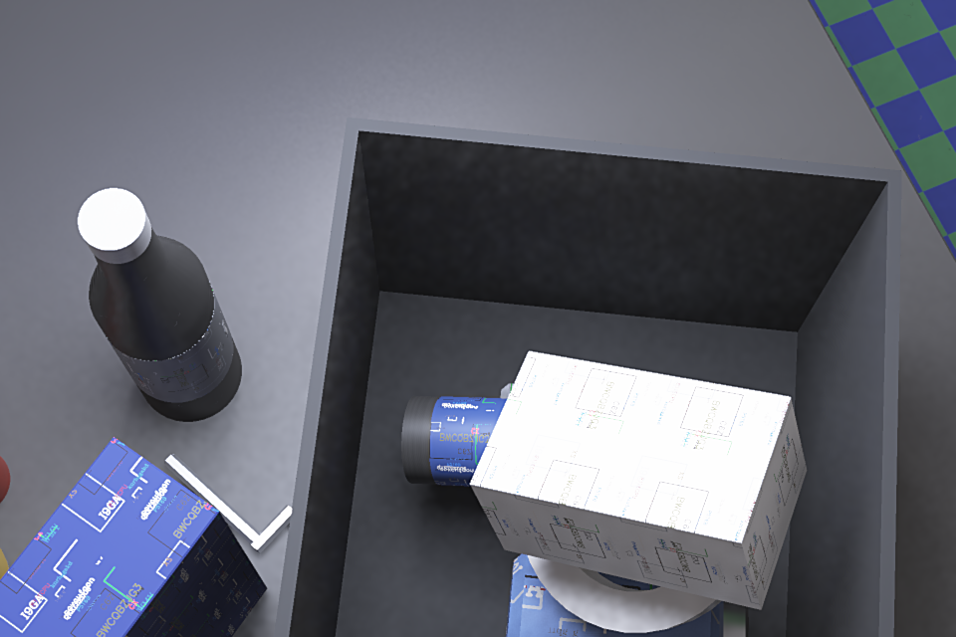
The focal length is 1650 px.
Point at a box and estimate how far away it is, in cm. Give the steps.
Location: (643, 477)
Endpoints: (491, 437), (794, 508)
Size in pixels = √((794 - 491)² + (508 - 437)²) = 311 px
Physical size ≈ 14.0 cm
Depth = focal length × physical size / size in pixels = 1650 × 14.0 / 311 = 74.3 cm
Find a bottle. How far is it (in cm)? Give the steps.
Location: (158, 311)
Endpoints: (105, 334), (206, 273)
Size in pixels = √((206 - 105)² + (334 - 273)²) = 118 px
Physical size ≈ 5.8 cm
Depth = focal length × physical size / size in pixels = 1650 × 5.8 / 118 = 81.1 cm
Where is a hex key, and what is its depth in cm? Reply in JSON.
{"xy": [227, 510], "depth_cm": 92.6}
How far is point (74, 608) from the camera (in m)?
0.718
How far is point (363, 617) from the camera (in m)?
0.911
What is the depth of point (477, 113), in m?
1.017
